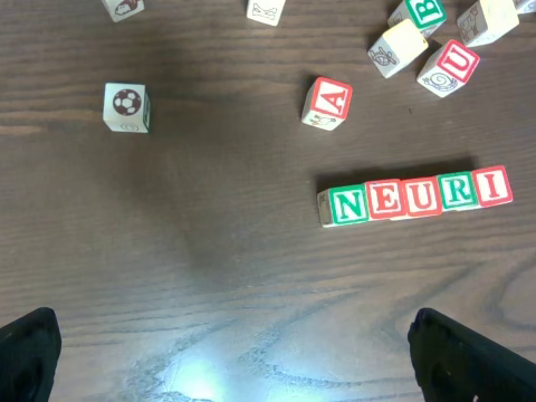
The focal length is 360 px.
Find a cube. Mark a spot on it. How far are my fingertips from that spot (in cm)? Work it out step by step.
Where the fingertips would meet: at (227, 329), depth ≈ 9.5 cm
Cube: at (401, 44), depth ≈ 29.8 cm
Forward = object depth - fingertip depth = 29.8 - 9.5 = 20.3 cm
Right of the fingertips ≈ 14.2 cm
Down from the fingertips ≈ -16.4 cm
Total distance = √(forward² + right² + down²) = √(20.3² + 14.2² + (-16.4)²) = 29.7 cm
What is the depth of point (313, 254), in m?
0.31
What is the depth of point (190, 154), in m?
0.31
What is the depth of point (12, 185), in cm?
29.4
